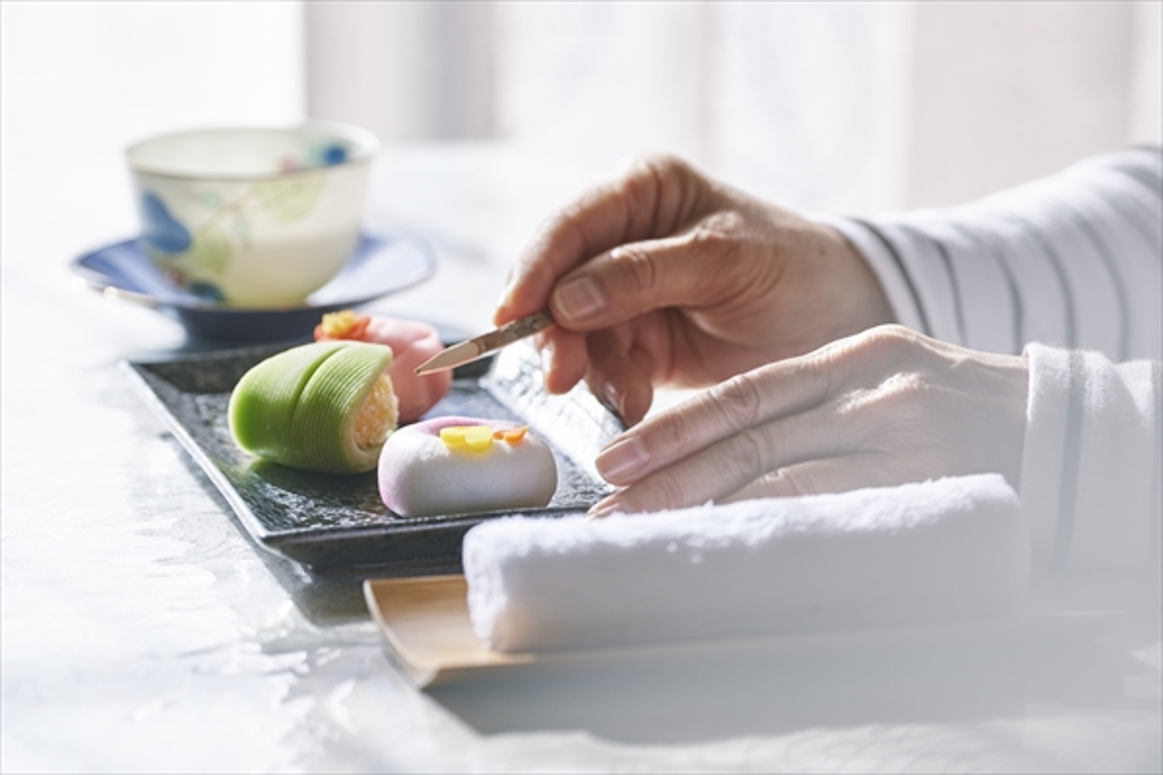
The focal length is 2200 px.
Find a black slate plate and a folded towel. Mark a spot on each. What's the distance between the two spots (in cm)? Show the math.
Black slate plate: at (353, 502), depth ≈ 66.1 cm
Folded towel: at (751, 568), depth ≈ 53.9 cm
Difference in the image plane ≈ 11.1 cm
Depth difference = 66.1 − 53.9 = 12.2 cm
Straight-line distance = √(difference in the image plane² + depth difference²) = √(11.1² + 12.2²) = 16.5 cm
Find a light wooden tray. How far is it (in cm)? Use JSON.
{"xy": [464, 657], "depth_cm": 53.0}
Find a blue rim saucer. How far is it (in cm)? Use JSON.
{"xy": [258, 324], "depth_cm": 86.9}
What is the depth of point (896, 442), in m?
0.623
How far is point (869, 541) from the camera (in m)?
0.546
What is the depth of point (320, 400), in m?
0.676
